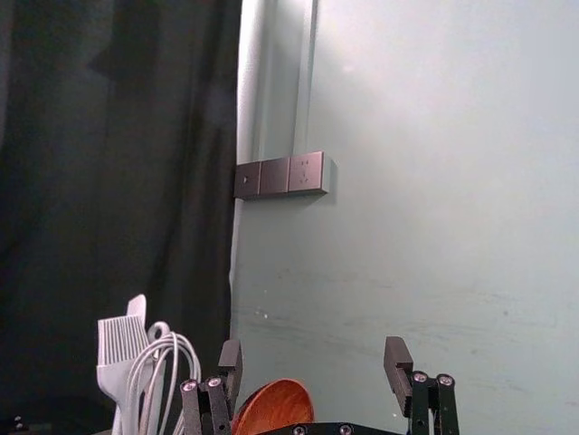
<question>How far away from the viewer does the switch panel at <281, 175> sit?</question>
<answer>826 mm</answer>
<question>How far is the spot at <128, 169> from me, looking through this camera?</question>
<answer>793 mm</answer>
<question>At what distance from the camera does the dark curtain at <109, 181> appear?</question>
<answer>766 mm</answer>
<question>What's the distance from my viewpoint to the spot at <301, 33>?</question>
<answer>909 mm</answer>
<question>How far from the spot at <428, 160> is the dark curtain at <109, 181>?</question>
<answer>662 mm</answer>
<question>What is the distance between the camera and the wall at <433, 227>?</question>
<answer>659 mm</answer>
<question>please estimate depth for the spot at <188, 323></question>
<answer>853 mm</answer>
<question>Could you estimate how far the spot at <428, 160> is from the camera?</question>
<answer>681 mm</answer>
